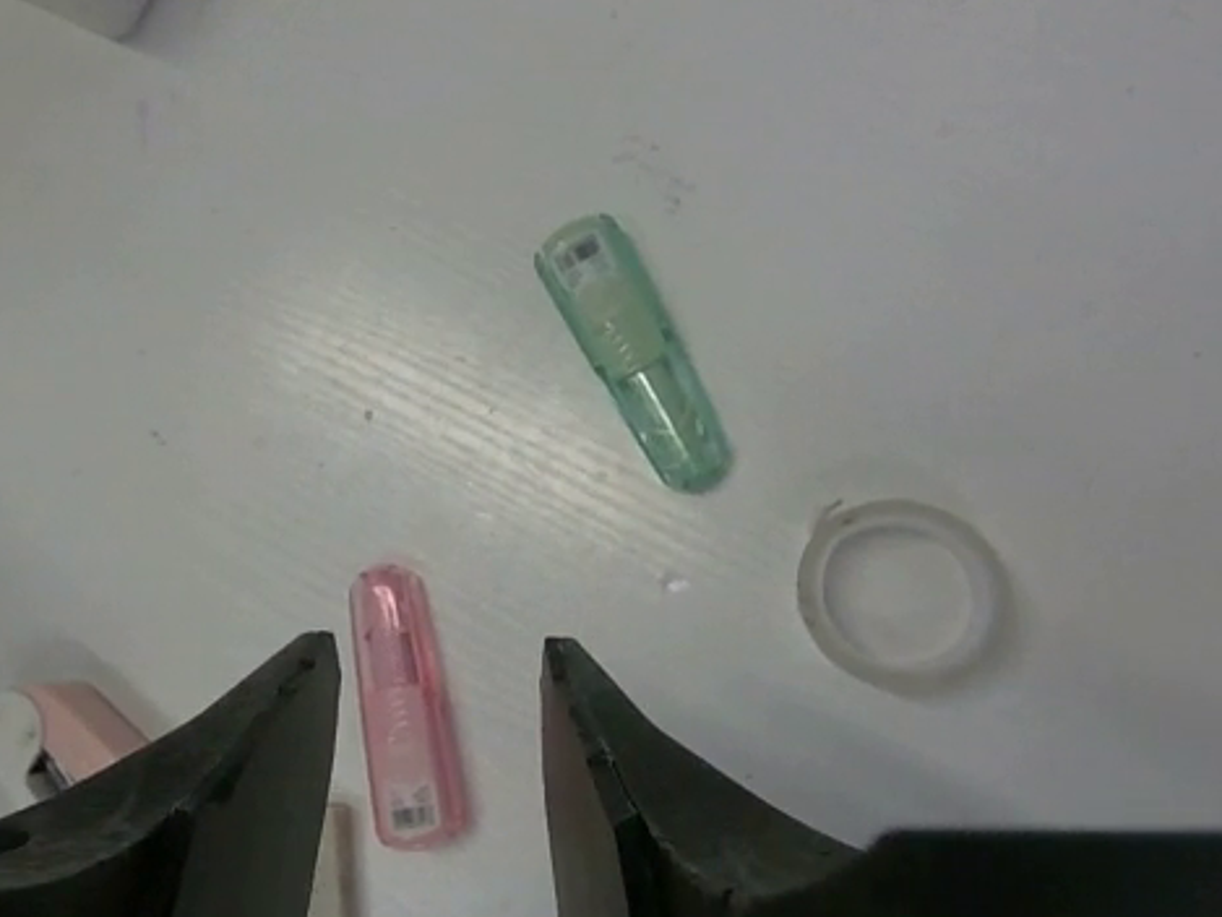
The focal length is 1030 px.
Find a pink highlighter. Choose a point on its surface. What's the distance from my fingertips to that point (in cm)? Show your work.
Where the fingertips would meet: pixel (433, 663), depth ≈ 14.9 cm
Pink highlighter: pixel (405, 743), depth ≈ 30.8 cm
Forward = object depth - fingertip depth = 30.8 - 14.9 = 15.9 cm
Right of the fingertips ≈ -1.5 cm
Down from the fingertips ≈ 4.5 cm
Distance = √(forward² + right² + down²) = √(15.9² + (-1.5)² + 4.5²) = 16.6 cm
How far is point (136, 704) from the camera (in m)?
0.344
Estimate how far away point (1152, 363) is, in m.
0.263
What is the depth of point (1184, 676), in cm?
25.7
